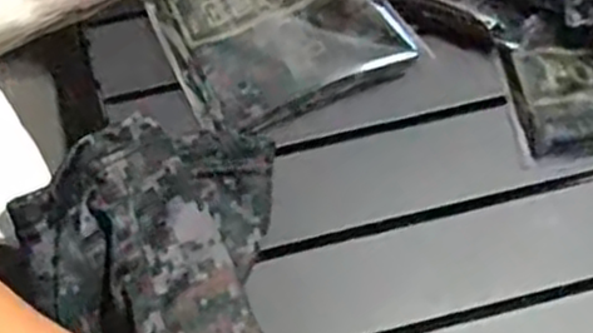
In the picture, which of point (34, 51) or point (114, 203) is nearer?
point (114, 203)

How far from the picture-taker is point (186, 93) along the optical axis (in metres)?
0.487

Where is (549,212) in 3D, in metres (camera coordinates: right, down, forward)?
(0.139, 0.025, 0.483)

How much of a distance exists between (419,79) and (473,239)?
0.109 metres

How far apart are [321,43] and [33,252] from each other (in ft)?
0.695

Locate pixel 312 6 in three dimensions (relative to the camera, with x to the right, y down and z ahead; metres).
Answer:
(0.010, -0.099, 0.510)

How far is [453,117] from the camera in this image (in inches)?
19.93

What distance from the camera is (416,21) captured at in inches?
20.79

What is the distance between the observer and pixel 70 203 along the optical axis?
44.5cm

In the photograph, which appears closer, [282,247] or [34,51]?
[282,247]

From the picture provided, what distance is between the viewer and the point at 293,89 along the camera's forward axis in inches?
19.33

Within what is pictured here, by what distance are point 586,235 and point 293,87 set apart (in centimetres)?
18.0

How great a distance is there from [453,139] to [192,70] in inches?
6.25

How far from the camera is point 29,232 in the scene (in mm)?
409

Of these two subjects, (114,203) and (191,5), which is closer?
(114,203)

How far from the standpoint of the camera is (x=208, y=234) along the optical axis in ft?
1.449

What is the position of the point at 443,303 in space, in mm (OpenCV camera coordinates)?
(76, 72, 457)

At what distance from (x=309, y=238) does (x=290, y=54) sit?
0.380 ft

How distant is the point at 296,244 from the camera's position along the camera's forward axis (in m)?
0.463

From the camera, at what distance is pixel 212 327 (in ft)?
1.400

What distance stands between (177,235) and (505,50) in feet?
0.743
